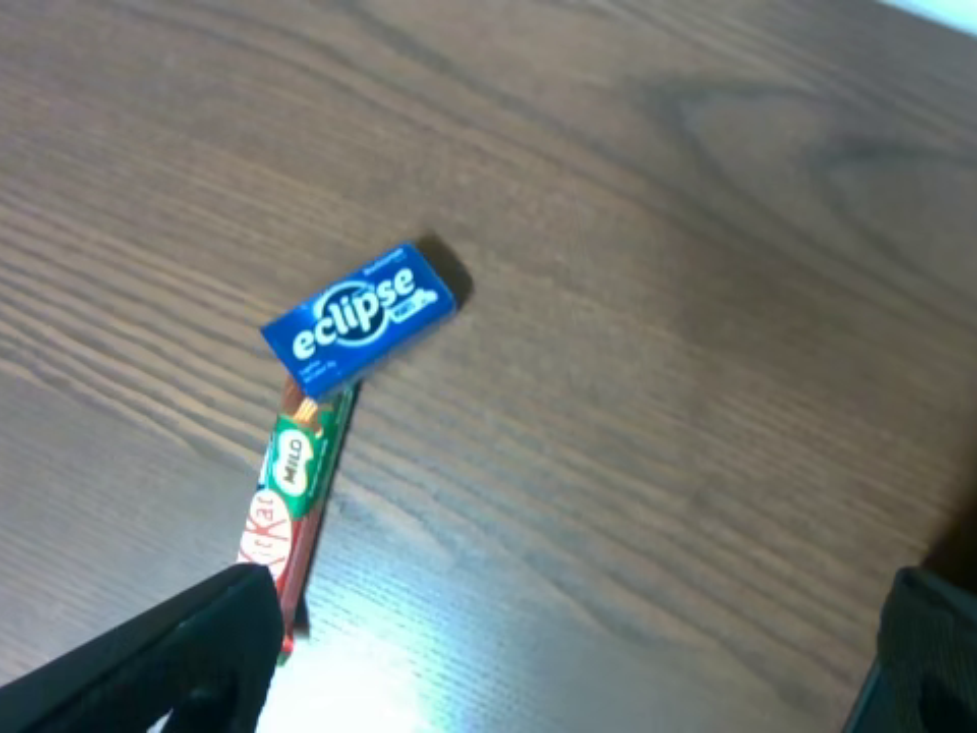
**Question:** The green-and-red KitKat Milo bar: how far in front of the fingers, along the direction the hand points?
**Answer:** That'd be 6.8 inches.

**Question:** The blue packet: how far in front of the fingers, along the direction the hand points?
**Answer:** That'd be 8.2 inches.

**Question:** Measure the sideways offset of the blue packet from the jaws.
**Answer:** I'd say 3.2 inches to the left.

